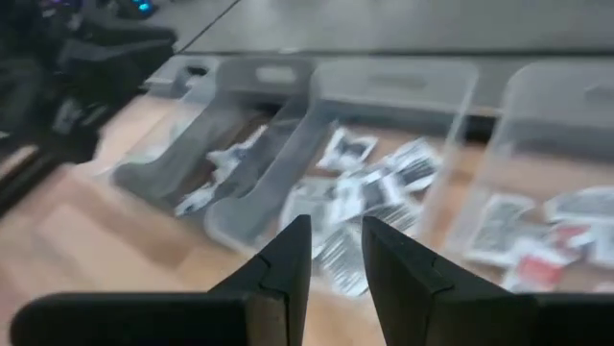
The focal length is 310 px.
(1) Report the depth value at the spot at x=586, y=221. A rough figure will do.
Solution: 20 cm.
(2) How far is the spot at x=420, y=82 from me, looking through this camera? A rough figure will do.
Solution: Roughly 26 cm.
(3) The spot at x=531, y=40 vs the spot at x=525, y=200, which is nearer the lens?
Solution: The closer one is the spot at x=525, y=200.
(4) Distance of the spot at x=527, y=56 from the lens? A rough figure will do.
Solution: 141 cm from the camera.
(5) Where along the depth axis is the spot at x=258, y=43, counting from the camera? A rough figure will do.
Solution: I'd say 258 cm.
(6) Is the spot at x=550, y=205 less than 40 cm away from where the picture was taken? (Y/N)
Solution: Y.
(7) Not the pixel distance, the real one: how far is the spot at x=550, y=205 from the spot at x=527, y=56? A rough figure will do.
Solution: My estimate is 155 cm.
